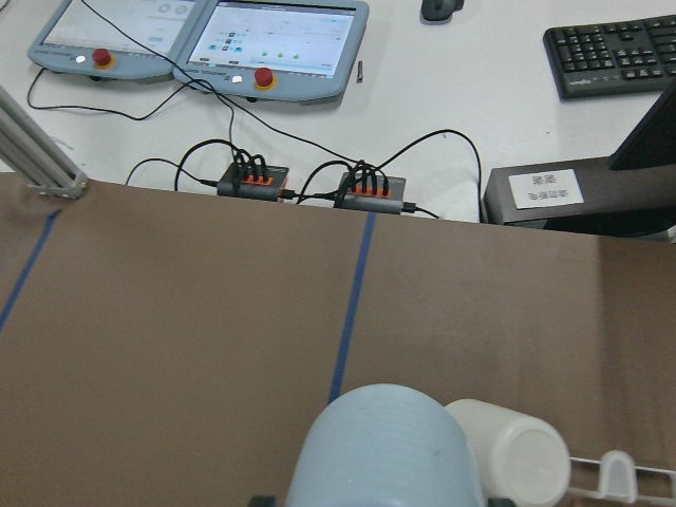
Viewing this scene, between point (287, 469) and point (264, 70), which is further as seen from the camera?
point (264, 70)

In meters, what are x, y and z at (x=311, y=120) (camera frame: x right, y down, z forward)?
(-0.045, -0.210, 0.783)

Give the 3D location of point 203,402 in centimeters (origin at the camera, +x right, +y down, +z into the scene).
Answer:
(-13.9, 15.4, 49.8)

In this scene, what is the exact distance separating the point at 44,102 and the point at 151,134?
23.5 centimetres

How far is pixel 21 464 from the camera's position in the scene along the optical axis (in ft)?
1.601

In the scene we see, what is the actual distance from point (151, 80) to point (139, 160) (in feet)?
0.539

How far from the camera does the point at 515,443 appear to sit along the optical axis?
30.7 centimetres

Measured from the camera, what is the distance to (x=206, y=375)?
0.510 m

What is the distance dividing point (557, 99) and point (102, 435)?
75.7 centimetres

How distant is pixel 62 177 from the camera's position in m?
0.592

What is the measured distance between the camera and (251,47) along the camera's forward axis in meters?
0.831

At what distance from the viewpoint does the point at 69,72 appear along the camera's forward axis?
0.864m

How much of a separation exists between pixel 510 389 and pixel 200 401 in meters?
0.310

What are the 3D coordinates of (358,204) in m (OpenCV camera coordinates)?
(0.026, -0.065, 0.667)

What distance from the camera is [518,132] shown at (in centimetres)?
73.2

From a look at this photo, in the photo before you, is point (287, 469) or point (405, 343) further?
point (405, 343)

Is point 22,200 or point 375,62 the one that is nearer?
point 22,200

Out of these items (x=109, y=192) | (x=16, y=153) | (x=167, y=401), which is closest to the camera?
(x=167, y=401)

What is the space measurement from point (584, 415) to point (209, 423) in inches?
14.24

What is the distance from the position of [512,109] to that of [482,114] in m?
0.047

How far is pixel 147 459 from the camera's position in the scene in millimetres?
479

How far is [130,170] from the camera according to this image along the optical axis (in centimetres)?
77.5

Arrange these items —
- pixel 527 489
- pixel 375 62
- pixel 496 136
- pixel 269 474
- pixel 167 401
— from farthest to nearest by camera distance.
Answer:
pixel 375 62
pixel 496 136
pixel 167 401
pixel 269 474
pixel 527 489
